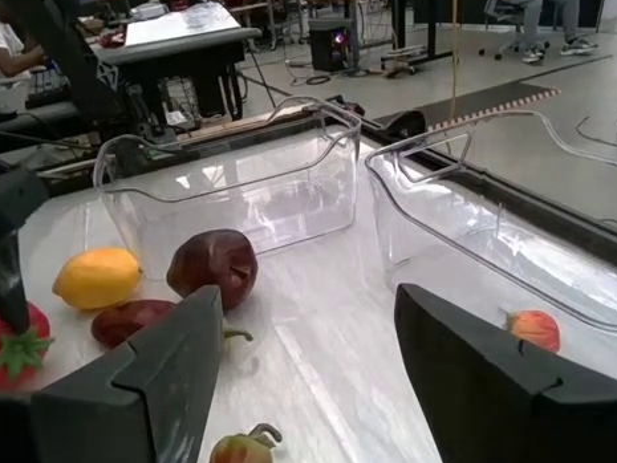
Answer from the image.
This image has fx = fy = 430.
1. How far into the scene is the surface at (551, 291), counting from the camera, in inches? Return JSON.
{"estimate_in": 14.0}
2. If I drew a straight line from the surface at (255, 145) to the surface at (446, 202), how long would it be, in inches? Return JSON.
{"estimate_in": 13.6}
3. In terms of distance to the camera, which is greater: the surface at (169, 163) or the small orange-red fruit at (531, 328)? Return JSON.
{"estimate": "surface at (169, 163)"}
